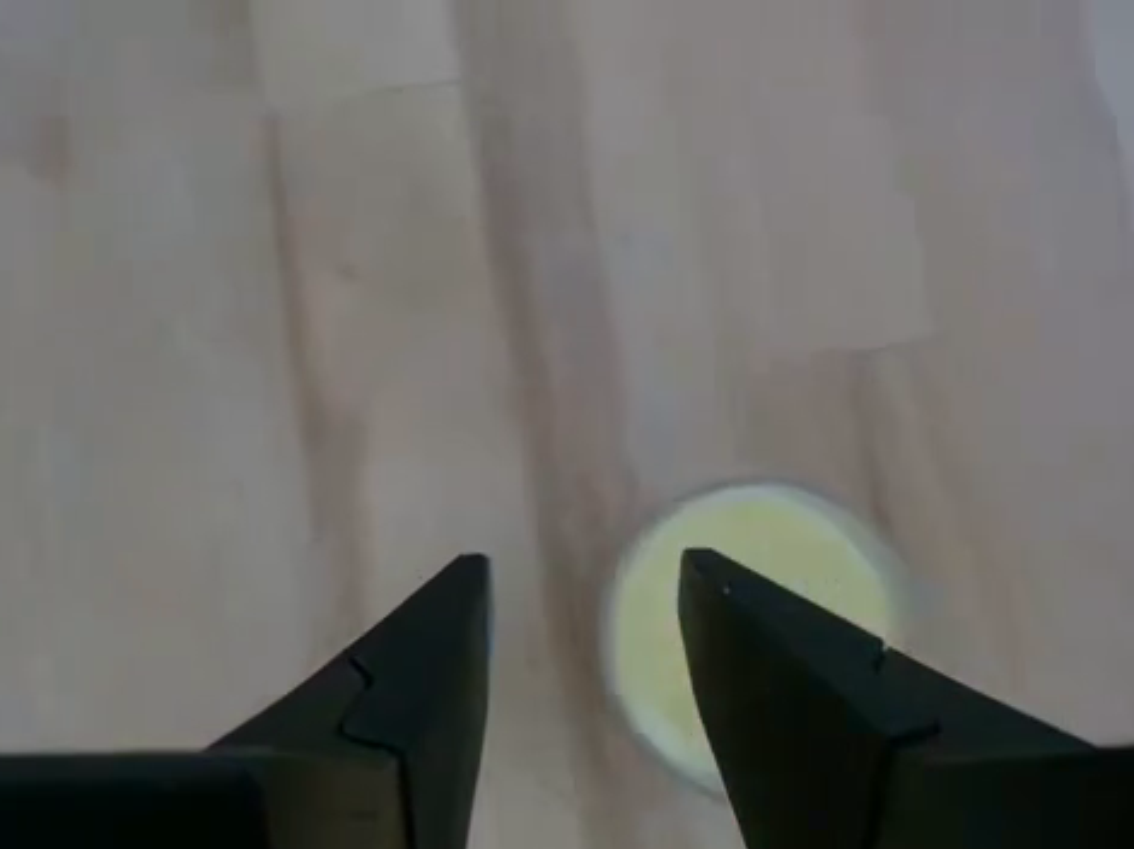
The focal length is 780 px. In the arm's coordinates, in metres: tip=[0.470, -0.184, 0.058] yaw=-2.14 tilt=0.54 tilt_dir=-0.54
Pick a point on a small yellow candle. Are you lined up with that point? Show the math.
Small yellow candle: at (770, 527)
Going straight down, the gripper lands at: (560, 581)
Gap right in the image ≈ 0.044 m
Gap up in the image ≈ 0.011 m
Image right, in the arm's axes = (cos(yaw), sin(yaw)) = (cos(-2.14), sin(-2.14)) = (-0.539, -0.842)
Image up, in the arm's axes = (-sin(yaw), cos(yaw)) = (0.842, -0.539)
Move = gap right * image right + gap up * image up = 0.044 * (-0.539, -0.842) + 0.011 * (0.842, -0.539) = (-0.014, -0.043) m
New position = tip + move = (0.470, -0.184) + (-0.014, -0.043) = (0.456, -0.227) m
Distance to move = sqrt((-0.014)^2 + (-0.043)^2) = 0.045 m
Lined up (within 0.02 m)? 0.045 >= 0.02, so no
